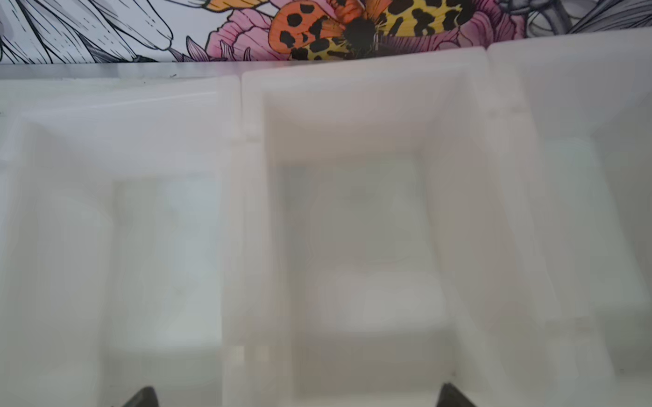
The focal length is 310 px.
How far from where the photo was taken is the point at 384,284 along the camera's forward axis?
20.8 centimetres

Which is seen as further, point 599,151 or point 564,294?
point 599,151

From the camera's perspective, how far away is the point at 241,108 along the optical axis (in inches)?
6.29

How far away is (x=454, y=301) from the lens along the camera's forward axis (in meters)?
0.203

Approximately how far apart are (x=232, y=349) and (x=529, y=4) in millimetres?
285

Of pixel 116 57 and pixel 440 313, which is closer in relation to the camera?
pixel 440 313

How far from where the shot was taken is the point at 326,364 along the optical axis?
0.626 ft

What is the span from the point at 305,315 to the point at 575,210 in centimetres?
19.4

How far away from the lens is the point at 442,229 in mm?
210

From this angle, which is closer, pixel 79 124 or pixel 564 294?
pixel 564 294

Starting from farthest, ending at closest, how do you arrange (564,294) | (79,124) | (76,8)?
(76,8) > (79,124) > (564,294)

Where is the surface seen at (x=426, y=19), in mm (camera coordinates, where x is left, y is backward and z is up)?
(-73, -248, 127)

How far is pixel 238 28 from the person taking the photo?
246 mm

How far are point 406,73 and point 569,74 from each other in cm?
8.8

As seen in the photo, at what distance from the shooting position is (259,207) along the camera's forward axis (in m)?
0.144

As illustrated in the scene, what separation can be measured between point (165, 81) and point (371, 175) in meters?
0.187

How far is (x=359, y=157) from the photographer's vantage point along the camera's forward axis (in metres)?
0.236

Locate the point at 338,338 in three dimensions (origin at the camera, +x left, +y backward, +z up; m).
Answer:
(-0.007, -0.196, -0.080)

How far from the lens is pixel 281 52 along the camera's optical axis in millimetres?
269

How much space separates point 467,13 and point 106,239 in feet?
0.991

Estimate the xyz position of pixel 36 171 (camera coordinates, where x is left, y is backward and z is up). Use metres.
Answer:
(0.157, -0.157, 0.016)

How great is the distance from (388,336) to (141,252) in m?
0.176

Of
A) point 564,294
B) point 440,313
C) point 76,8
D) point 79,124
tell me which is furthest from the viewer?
point 76,8
